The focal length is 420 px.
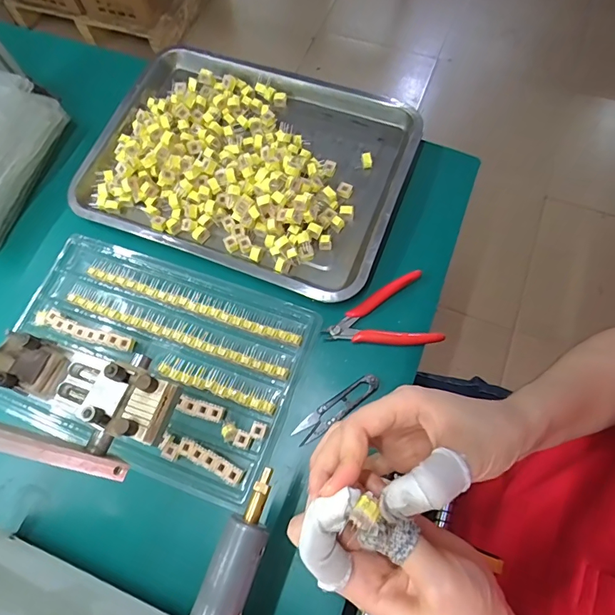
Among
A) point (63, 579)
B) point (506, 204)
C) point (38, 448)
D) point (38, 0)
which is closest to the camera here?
point (38, 448)

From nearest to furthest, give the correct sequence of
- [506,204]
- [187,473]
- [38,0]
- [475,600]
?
1. [475,600]
2. [187,473]
3. [506,204]
4. [38,0]

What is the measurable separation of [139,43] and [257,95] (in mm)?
1276

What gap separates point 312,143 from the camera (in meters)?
0.527

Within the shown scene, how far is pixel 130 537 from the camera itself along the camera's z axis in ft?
1.374

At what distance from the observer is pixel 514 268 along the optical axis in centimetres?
151.1

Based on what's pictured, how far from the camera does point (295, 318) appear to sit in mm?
454

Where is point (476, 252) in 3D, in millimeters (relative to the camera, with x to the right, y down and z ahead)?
(597, -195, 1466)

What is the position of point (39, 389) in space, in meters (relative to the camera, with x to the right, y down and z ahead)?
(-0.183, 0.056, 0.285)

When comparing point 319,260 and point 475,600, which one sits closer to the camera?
point 475,600

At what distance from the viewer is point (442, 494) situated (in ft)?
0.669

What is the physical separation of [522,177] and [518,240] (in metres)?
0.273

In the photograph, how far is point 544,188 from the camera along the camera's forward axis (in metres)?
1.308

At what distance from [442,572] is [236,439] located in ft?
0.781

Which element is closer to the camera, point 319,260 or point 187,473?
point 187,473

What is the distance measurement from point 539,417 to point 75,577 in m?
0.379

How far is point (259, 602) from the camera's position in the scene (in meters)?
0.363

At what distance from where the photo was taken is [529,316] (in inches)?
63.16

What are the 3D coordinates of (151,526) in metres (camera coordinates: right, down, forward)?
(-0.160, 0.225, 0.428)

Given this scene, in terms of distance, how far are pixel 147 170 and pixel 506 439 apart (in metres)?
0.467

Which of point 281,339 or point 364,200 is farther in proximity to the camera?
point 364,200

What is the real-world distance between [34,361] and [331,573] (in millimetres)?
237

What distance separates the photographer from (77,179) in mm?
520
